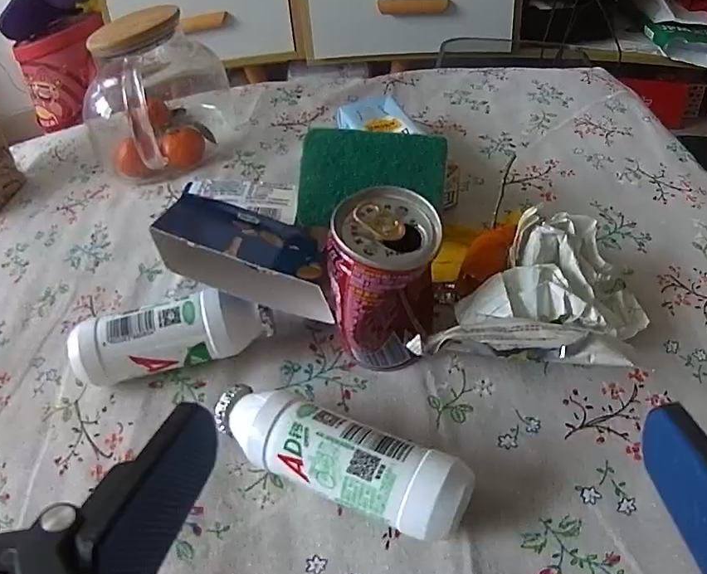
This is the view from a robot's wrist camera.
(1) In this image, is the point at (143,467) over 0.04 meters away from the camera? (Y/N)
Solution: Y
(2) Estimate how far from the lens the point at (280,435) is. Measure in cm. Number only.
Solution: 20.4
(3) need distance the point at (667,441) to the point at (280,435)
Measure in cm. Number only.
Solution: 15.2
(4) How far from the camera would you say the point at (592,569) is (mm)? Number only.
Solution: 174
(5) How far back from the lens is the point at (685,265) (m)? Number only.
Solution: 0.283
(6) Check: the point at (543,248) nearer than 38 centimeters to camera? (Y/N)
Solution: Y
